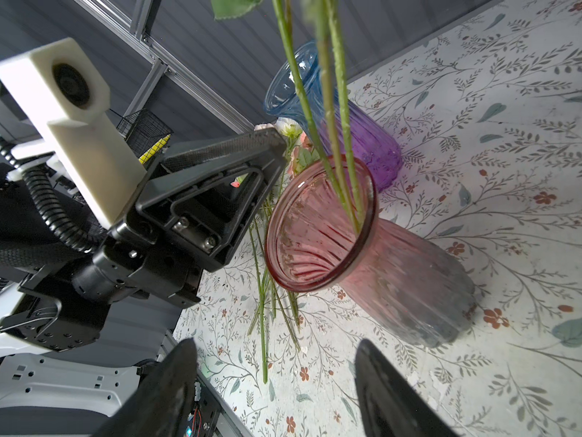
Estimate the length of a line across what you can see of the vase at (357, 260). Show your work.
True span ≈ 21.2 cm
Edge pixels: (286, 187), (438, 345)
Apparent span = √((438 − 286)² + (345 − 187)²) = 219 px
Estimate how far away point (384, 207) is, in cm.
38.7
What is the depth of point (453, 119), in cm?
36.2
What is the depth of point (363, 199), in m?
0.170
